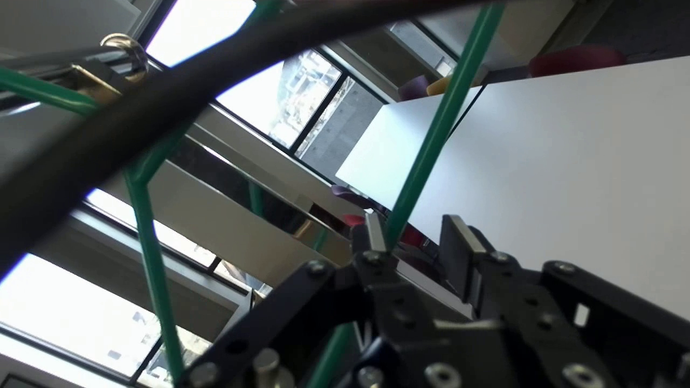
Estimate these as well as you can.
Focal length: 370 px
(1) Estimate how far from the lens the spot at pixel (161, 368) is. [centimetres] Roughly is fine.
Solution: 387 cm
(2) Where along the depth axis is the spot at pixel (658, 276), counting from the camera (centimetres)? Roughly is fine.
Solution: 68 cm
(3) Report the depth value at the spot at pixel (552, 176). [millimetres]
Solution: 1055 mm
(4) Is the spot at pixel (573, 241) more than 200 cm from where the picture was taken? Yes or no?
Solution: no
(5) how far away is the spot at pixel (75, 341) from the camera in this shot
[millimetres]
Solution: 3637 mm
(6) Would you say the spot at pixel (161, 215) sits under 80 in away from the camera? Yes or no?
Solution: no
